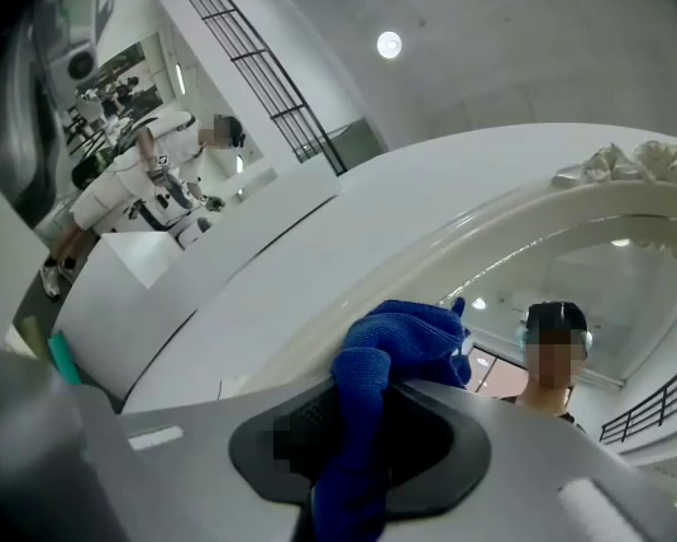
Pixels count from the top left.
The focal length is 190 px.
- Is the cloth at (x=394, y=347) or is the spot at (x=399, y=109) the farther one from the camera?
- The more distant is the spot at (x=399, y=109).
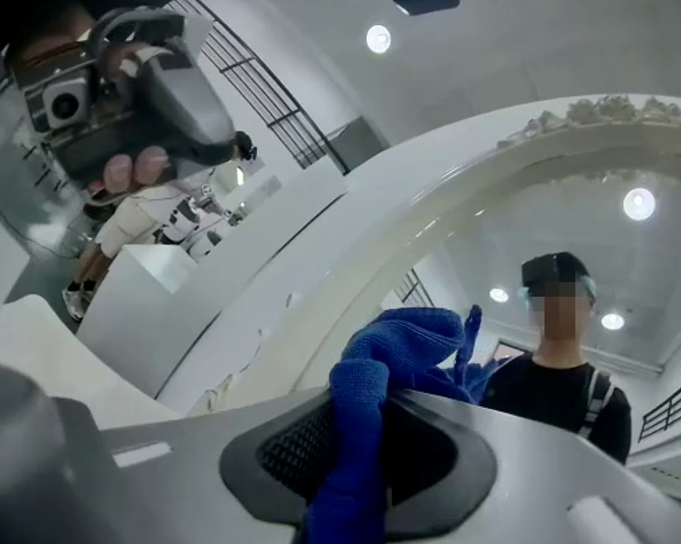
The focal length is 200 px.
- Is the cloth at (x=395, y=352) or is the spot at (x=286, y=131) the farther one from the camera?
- The more distant is the spot at (x=286, y=131).
